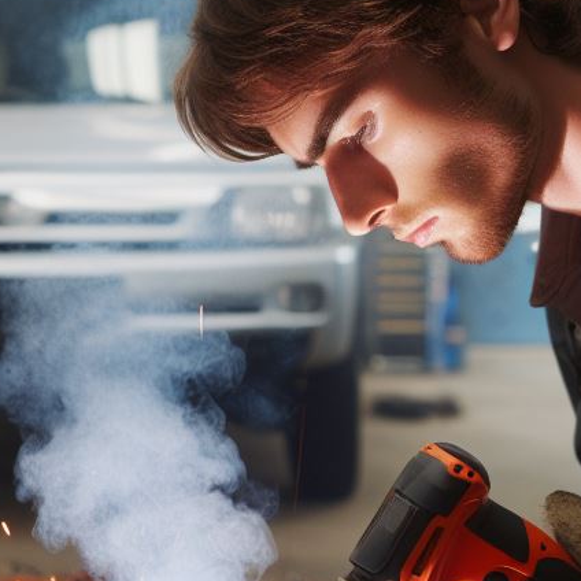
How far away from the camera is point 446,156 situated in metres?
1.40

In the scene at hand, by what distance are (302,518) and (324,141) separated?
13.0ft

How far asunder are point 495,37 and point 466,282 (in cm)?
1236

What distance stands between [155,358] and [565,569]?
3265 millimetres

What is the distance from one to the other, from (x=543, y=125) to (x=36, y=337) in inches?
140

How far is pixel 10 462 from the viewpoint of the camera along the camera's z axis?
661 centimetres

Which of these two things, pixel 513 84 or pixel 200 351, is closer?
pixel 513 84

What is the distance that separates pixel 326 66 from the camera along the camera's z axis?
1.38 meters

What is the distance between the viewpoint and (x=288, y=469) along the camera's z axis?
6096 mm

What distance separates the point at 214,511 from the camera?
2.09 m

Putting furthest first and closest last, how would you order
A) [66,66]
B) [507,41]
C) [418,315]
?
[418,315] > [66,66] > [507,41]

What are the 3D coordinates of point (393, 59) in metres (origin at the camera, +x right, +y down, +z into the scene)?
(0.10, -0.23, 1.38)

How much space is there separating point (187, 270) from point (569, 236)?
9.93 ft

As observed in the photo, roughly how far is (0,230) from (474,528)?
11.9 feet

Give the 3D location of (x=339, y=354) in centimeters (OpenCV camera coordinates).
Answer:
(17, 23, 487)

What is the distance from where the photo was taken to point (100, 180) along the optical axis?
15.3 ft

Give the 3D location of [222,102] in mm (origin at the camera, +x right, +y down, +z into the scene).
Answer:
(-70, -195, 1461)

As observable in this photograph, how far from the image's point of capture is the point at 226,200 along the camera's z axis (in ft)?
15.2

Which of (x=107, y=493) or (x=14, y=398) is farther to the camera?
(x=14, y=398)

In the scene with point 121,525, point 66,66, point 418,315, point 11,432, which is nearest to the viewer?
point 121,525

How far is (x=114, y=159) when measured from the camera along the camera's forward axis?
15.3ft

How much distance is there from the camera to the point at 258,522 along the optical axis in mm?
2039
